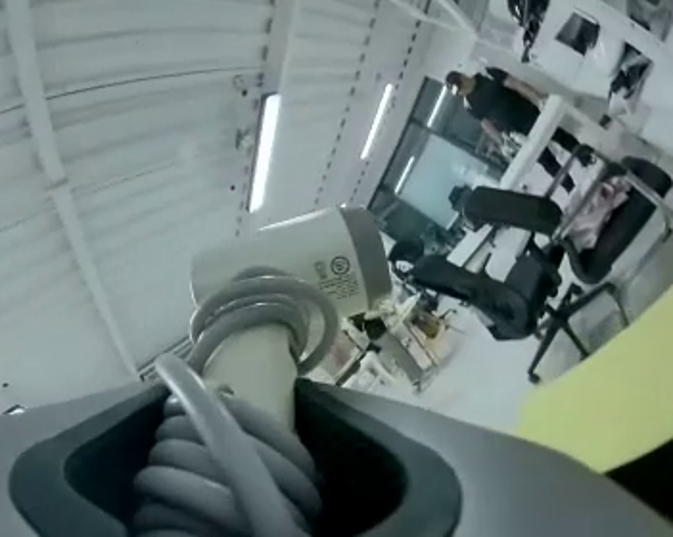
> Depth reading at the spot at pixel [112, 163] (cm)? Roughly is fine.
151 cm
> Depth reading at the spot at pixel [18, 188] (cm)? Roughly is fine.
99 cm
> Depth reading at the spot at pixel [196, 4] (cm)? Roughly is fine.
130 cm
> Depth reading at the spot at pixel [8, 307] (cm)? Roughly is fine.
128 cm
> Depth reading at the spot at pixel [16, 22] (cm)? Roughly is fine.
46 cm
